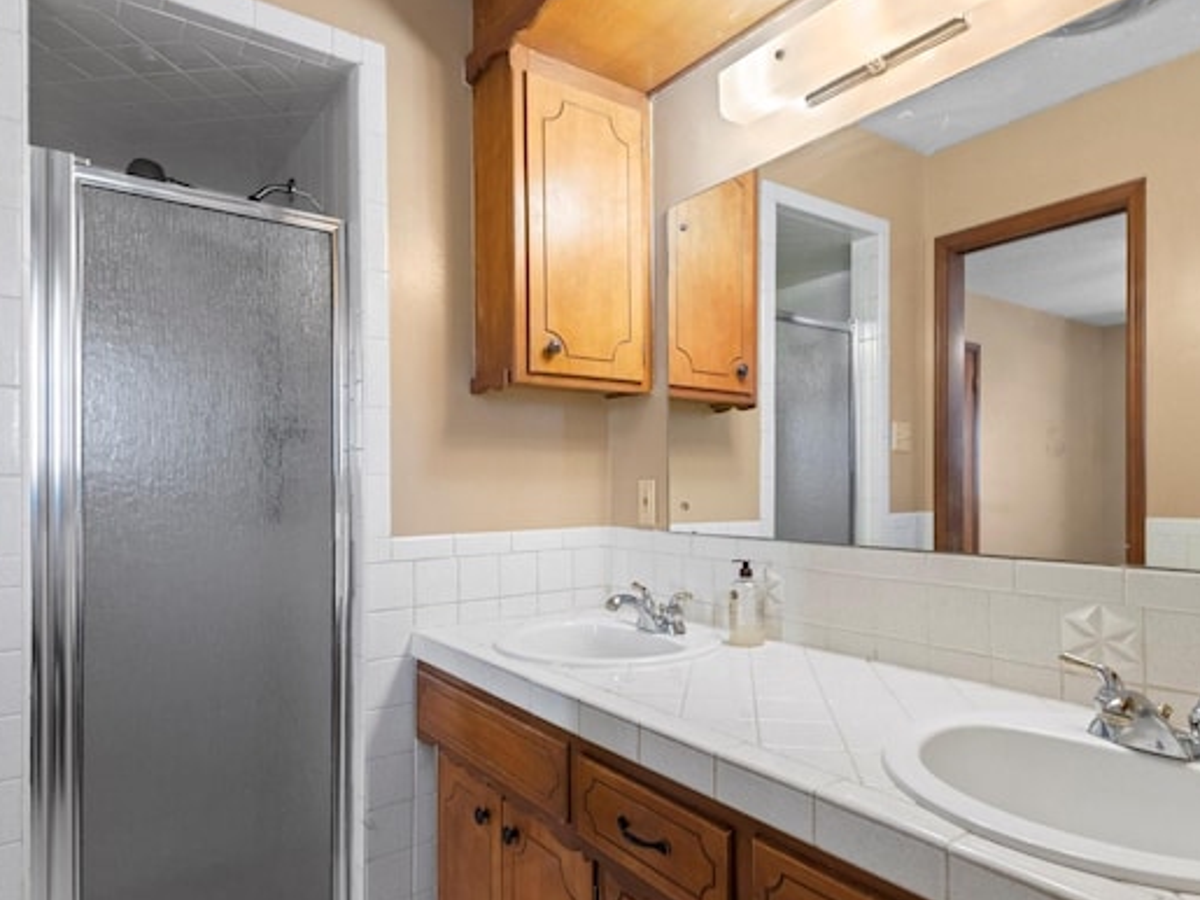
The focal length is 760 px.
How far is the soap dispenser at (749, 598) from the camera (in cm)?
157.5
